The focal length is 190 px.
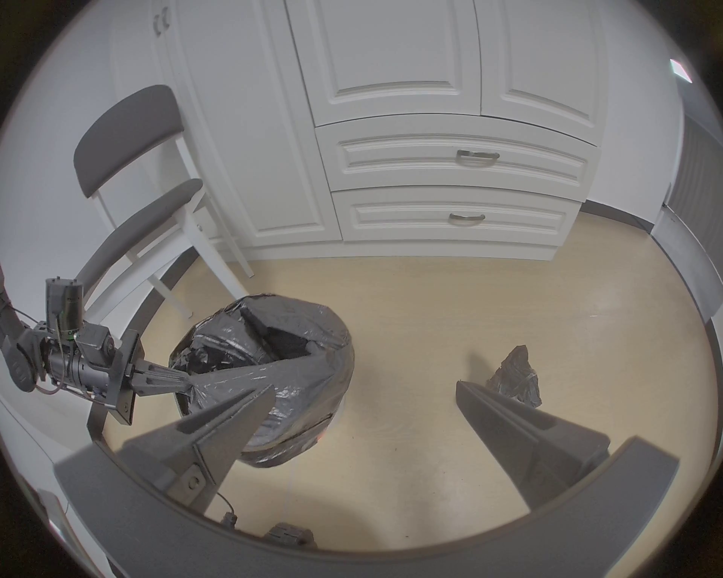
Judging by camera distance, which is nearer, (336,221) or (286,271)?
(336,221)

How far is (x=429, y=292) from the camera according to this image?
568mm

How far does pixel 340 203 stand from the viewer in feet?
1.830

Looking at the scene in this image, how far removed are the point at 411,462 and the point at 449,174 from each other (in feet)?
2.173

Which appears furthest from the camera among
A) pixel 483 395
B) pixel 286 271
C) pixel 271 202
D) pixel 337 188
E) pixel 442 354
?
pixel 286 271

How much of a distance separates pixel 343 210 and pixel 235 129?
40.7 cm

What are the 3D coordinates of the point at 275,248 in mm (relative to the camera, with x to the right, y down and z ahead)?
(-353, -170, 752)

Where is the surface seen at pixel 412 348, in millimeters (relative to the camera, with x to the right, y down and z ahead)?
(126, 145, 463)

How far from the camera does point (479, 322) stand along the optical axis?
0.475 m

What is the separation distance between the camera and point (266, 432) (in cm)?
16.1

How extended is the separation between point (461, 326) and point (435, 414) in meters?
0.236

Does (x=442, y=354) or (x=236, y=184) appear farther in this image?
(x=236, y=184)

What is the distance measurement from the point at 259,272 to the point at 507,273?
3.093 feet

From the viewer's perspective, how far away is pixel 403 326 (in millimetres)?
509

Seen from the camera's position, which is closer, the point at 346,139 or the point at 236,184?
the point at 346,139

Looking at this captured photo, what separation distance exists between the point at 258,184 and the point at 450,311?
0.697 m

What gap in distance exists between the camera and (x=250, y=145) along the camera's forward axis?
1.416ft

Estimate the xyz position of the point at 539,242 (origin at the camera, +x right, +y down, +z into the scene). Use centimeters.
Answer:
(60.8, -16.1, 51.5)

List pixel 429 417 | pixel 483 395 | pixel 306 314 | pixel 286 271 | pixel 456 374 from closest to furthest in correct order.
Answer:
pixel 483 395, pixel 306 314, pixel 429 417, pixel 456 374, pixel 286 271

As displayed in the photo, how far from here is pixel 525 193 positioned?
414 mm

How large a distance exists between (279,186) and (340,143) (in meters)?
0.236

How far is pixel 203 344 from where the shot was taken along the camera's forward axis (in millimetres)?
256

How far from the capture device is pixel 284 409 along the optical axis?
0.167 meters
